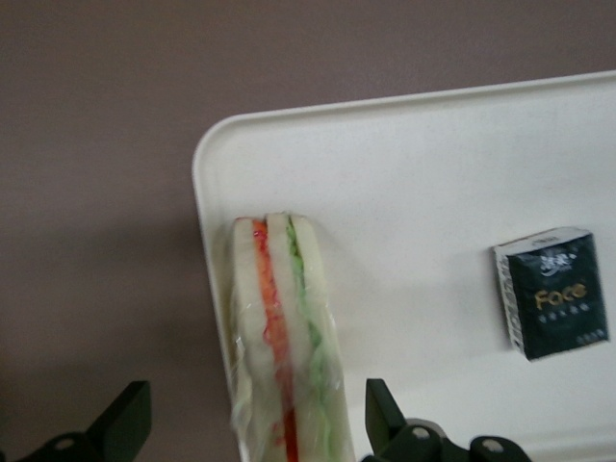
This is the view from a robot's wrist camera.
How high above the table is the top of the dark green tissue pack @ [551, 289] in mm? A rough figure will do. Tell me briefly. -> The top of the dark green tissue pack @ [551, 289] is 28 mm above the table.
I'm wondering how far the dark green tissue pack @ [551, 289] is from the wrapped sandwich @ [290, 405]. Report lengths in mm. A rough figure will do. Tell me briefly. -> distance from the wrapped sandwich @ [290, 405] to the dark green tissue pack @ [551, 289] is roughly 172 mm
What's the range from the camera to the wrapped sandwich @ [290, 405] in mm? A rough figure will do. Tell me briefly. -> The camera is separated from the wrapped sandwich @ [290, 405] by 173 mm.
